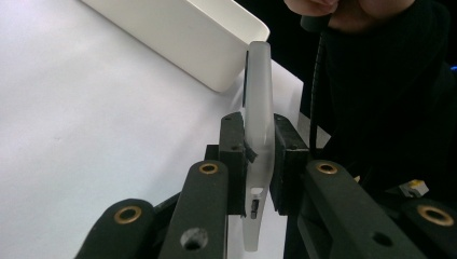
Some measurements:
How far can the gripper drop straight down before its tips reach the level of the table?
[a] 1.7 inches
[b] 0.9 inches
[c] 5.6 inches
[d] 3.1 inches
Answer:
c
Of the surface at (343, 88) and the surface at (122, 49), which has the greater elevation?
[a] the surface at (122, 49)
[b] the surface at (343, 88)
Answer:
b
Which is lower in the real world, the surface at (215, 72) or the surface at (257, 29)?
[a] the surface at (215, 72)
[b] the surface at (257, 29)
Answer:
a
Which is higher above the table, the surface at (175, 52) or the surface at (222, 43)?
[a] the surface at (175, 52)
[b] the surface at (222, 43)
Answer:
b
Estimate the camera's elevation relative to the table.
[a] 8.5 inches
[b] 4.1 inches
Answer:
a
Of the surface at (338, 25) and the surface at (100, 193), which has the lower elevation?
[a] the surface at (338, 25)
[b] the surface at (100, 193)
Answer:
b
